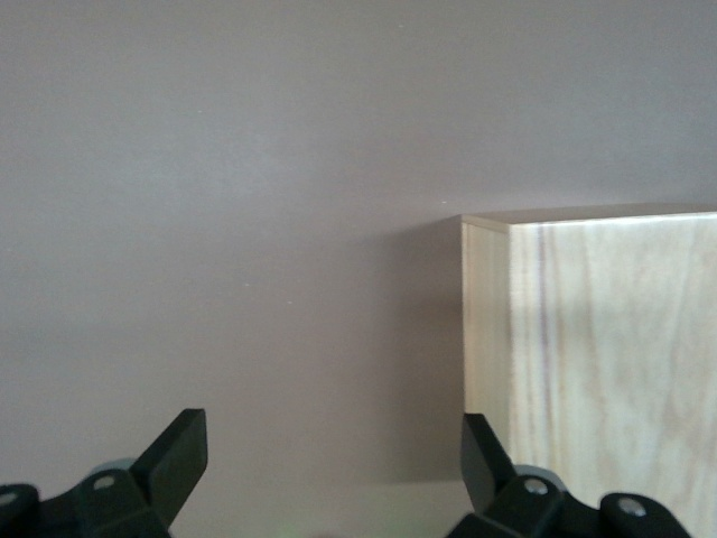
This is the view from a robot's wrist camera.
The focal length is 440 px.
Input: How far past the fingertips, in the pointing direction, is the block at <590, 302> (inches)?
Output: 9.6 in in the pointing direction.
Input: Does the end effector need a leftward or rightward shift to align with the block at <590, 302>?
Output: Pretty sure it's right.
